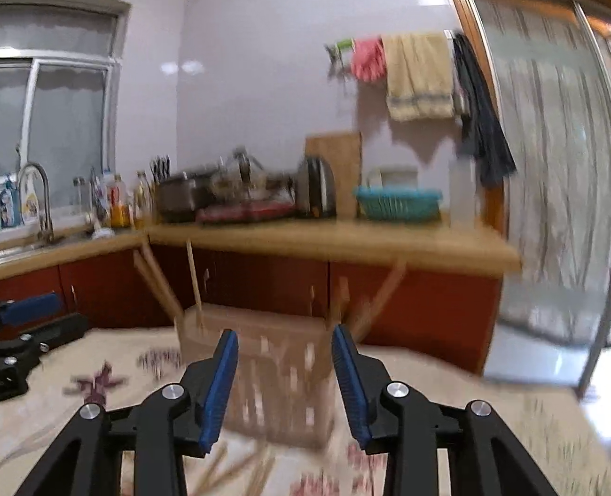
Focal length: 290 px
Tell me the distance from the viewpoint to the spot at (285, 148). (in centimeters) 128.8 cm
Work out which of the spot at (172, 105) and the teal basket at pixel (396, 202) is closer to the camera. the teal basket at pixel (396, 202)
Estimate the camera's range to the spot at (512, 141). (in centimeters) 95.9 cm
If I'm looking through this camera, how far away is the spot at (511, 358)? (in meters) 1.079 m
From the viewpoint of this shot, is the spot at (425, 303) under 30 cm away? nope
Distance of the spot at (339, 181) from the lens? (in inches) 44.0 in
